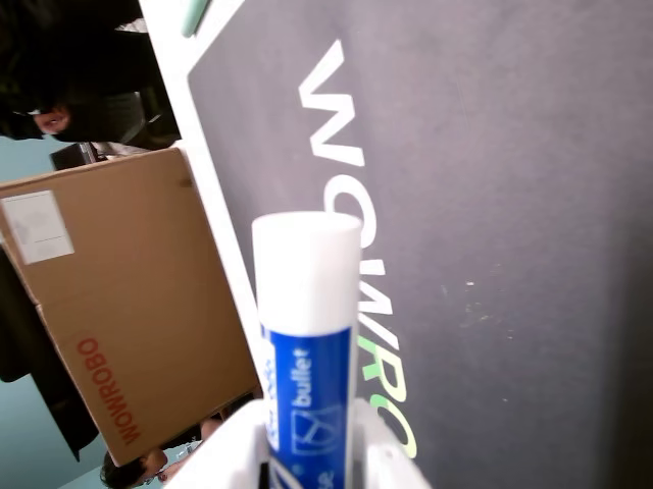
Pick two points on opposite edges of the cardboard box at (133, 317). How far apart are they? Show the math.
Actual span ≈ 39.8 cm
Edges: (83, 166), (173, 437)
Span in the image = √((173 − 83)² + (437 − 166)²) = 286 px
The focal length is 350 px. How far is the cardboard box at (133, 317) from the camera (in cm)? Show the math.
Distance = focal length × actual span / span in the image = 350 × 39.8 / 286 = 48.7 cm
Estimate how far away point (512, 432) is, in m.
0.137
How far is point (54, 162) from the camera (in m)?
1.795
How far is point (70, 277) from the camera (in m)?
0.430
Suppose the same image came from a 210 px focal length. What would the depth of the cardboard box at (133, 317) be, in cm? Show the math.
Distance = focal length × actual span / span in the image = 210 × 39.8 / 286 = 29.2 cm
